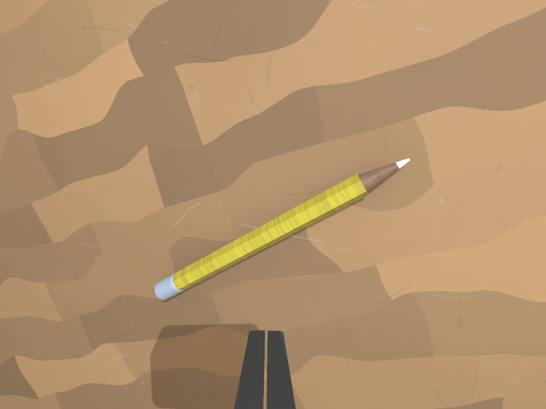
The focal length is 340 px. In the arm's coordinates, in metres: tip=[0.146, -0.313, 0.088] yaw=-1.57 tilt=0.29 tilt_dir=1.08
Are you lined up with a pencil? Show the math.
Pencil: pixel (277, 229)
Going straight down, the gripper lands at: (290, 280)
Gap right in the picture ≈ -0.005 m
Gap up in the picture ≈ 0.023 m
Picture right, in the arm's axes = (cos(yaw), sin(yaw)) = (cos(-1.57), sin(-1.57)) = (0.001, -1.000)
Picture up, in the arm's axes = (-sin(yaw), cos(yaw)) = (1.000, 0.001)
Move = gap right × picture right + gap up × picture up = -0.005 × (0.001, -1.000) + 0.023 × (1.000, 0.001) = (0.023, 0.005) m
Target = tip + move = (0.146, -0.313) + (0.023, 0.005) = (0.169, -0.308) m
Distance to move = √(0.023² + 0.005²) = 0.024 m
Lined up (within 0.02 m)? 0.024 ≥ 0.02, so no
